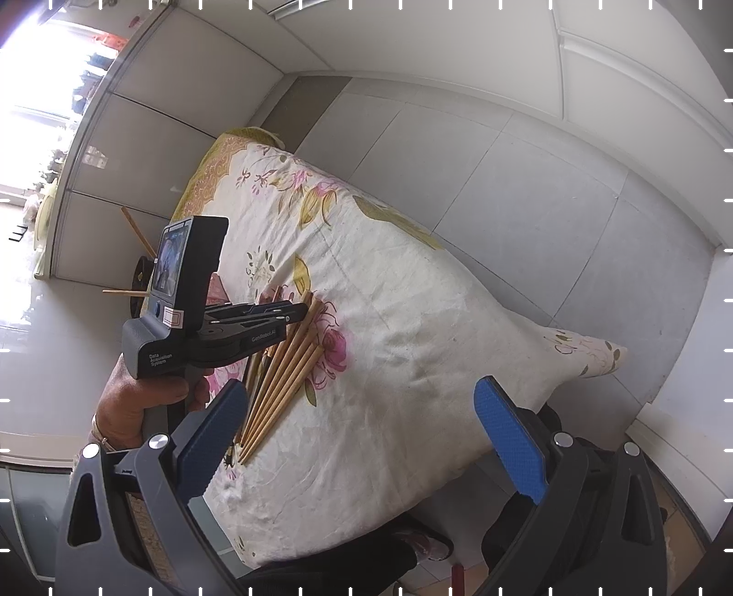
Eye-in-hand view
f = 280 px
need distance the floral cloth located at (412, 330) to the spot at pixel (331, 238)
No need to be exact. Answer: 133mm
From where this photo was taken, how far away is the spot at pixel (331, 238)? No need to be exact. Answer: 290mm
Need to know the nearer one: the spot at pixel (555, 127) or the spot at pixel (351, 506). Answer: The spot at pixel (351, 506)
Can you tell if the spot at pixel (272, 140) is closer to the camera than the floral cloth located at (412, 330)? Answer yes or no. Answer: No
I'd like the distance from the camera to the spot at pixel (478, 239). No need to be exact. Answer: 512mm
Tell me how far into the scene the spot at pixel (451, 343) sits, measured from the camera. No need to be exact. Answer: 206mm
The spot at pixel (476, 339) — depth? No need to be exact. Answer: 196mm
